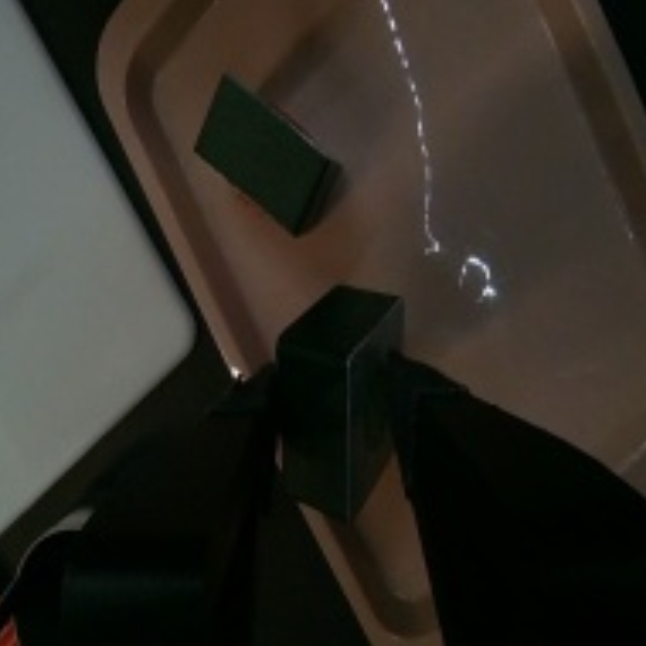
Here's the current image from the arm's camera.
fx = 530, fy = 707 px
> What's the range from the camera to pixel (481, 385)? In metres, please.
~0.192 m.
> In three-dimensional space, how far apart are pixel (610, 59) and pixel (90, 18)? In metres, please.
~0.176 m.
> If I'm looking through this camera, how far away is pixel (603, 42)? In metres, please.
~0.167 m.
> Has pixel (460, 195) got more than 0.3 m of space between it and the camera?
No.
